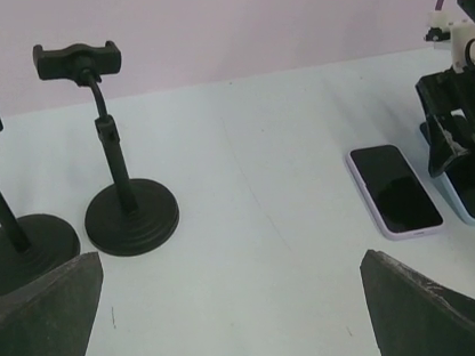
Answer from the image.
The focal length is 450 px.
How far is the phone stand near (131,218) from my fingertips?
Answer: about 15.4 in
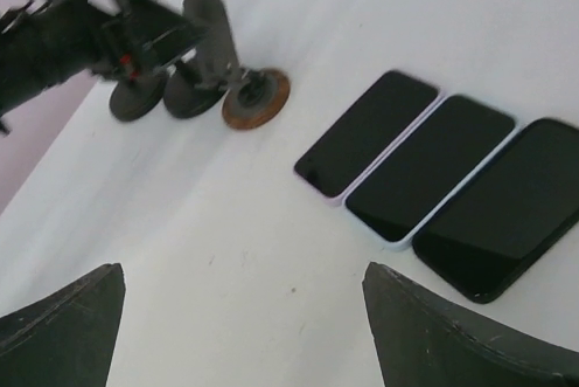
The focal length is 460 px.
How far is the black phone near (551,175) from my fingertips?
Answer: about 11.7 in
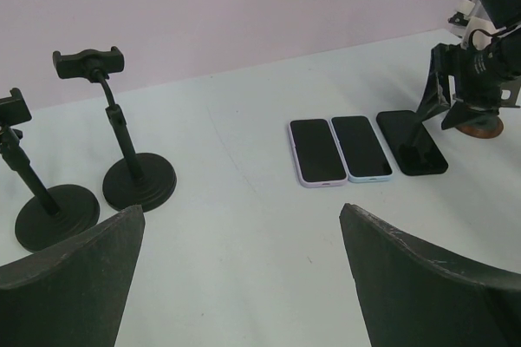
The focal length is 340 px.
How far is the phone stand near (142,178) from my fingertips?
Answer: about 15.8 in
